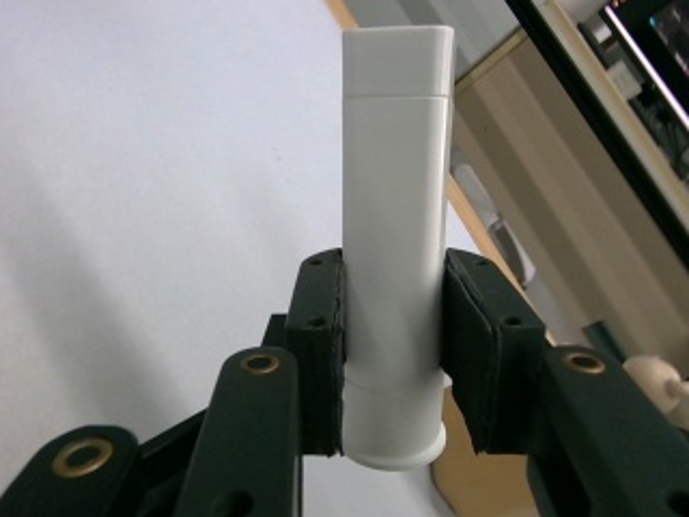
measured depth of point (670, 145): 1.429 m
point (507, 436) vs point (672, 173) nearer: point (507, 436)
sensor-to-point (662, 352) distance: 1.197 m
